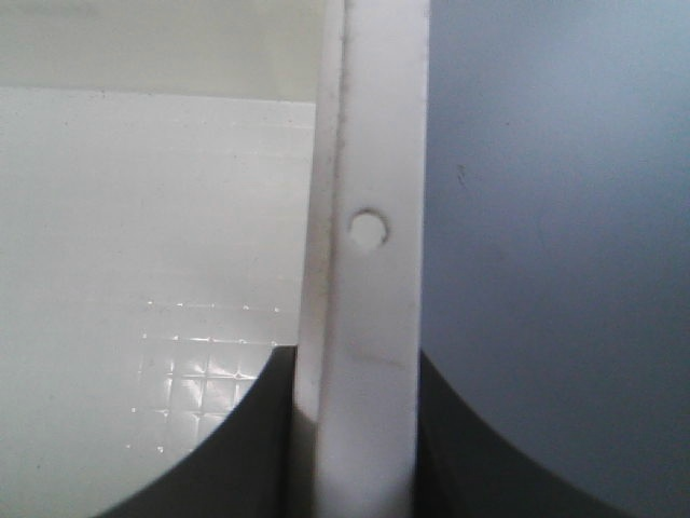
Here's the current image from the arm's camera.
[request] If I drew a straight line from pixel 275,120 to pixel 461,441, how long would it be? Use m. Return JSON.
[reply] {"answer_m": 0.536}
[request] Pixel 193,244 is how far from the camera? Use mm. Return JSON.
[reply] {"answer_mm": 476}
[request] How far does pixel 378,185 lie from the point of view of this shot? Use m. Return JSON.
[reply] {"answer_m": 0.082}
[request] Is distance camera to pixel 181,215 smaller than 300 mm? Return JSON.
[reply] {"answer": false}
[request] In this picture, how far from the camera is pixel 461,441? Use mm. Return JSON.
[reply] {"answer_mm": 78}
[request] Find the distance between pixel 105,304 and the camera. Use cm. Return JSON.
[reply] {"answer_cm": 43.4}
